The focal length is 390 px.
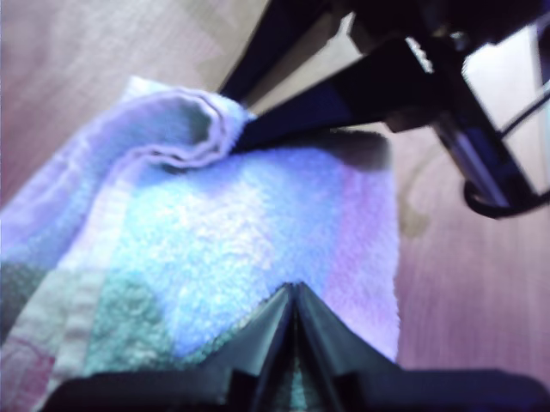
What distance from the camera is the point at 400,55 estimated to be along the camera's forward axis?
124mm

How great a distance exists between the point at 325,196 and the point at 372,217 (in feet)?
0.068

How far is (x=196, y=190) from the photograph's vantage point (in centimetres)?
13.5

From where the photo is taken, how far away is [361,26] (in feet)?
0.480

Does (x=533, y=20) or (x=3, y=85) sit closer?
(x=533, y=20)

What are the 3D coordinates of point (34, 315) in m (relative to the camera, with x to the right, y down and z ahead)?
(-0.064, 0.027, 0.101)

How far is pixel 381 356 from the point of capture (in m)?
0.085

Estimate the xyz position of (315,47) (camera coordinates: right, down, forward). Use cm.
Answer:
(1.3, -6.2, 14.7)

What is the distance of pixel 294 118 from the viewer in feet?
0.465

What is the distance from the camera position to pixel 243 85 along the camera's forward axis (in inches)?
5.87

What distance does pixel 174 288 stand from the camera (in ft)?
0.376

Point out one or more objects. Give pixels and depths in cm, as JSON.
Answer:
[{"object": "tea towel", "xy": [241, 232], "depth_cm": 13.3}]

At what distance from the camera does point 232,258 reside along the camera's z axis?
0.126 meters

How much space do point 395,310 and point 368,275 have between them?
0.050 feet

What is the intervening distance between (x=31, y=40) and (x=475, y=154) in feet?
0.620

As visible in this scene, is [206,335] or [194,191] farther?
[194,191]

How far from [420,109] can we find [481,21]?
0.032m
